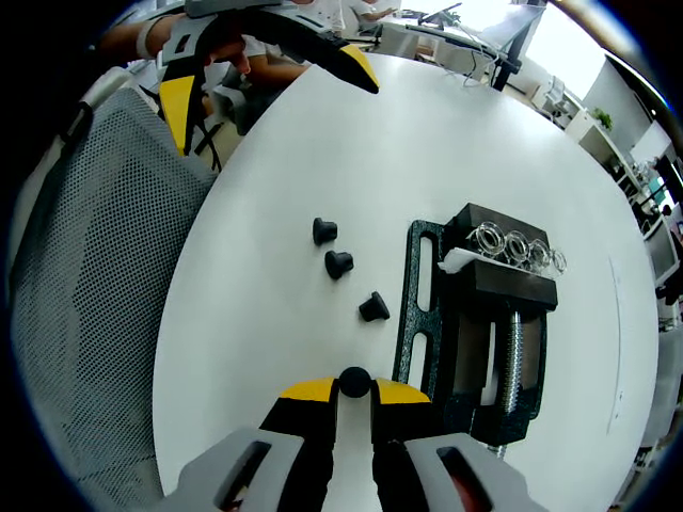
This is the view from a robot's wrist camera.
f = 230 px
The point at <501, 114> sits deeper in the scene than the point at <219, 292>, by 0.131 m.
The point at <430, 261> sits deeper in the scene than the point at <278, 366>, by 0.028 m.
The point at <326, 288> sits deeper in the scene than the black rubber stopper at <352, 378>, by 0.037 m.
Looking through the camera, the point at <256, 224> is about 0.160 m away.
The point at <189, 289> appears at a camera distance of 0.139 m.
